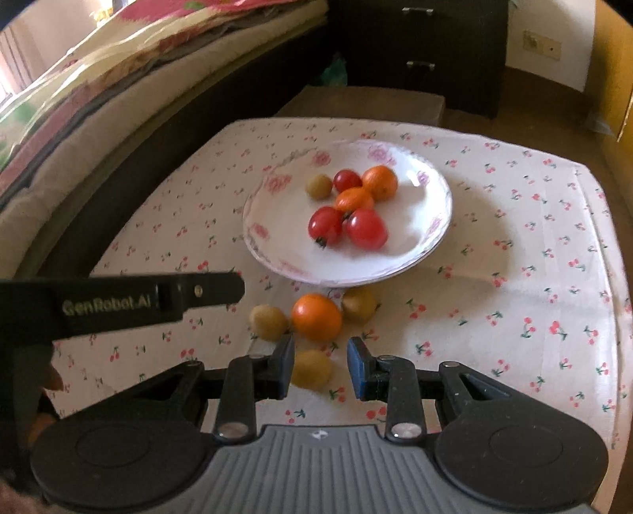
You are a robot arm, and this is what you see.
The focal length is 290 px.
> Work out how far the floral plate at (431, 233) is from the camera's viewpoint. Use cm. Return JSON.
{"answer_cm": 22.1}
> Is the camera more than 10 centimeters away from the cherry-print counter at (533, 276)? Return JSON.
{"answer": true}
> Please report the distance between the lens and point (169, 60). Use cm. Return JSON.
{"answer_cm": 34.7}
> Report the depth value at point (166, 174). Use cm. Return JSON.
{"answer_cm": 40.5}
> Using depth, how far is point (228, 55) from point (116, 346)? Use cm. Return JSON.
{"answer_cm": 53.1}
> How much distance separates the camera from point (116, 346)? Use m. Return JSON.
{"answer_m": 0.239}
